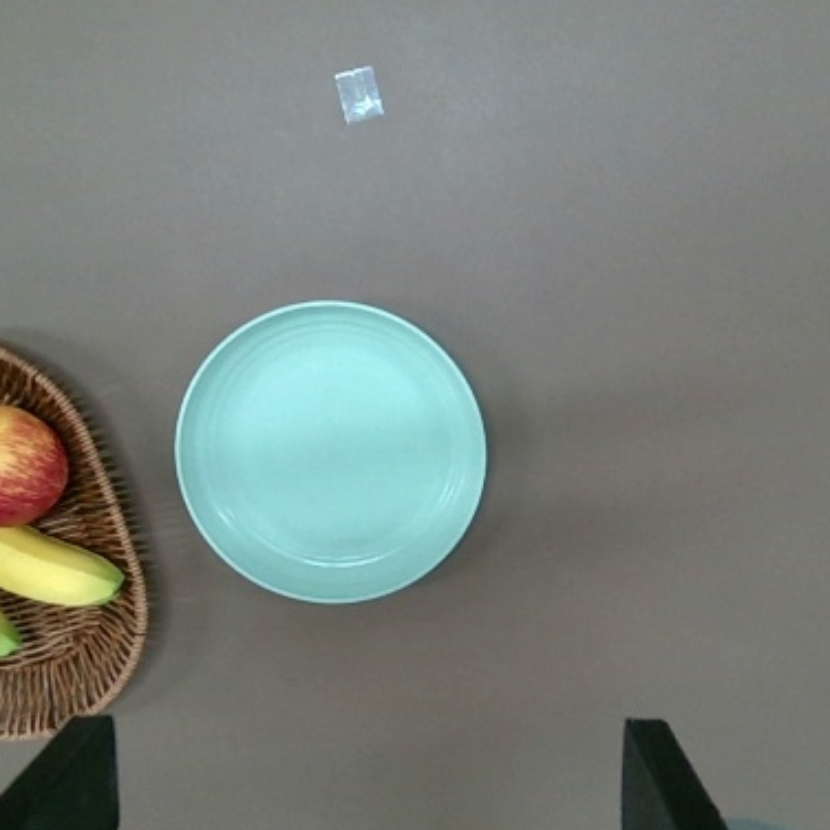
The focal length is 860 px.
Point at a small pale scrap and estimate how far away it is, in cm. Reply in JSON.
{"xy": [356, 93], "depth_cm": 52.6}
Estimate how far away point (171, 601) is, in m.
0.591
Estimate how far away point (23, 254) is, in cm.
54.6
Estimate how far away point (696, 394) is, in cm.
55.9
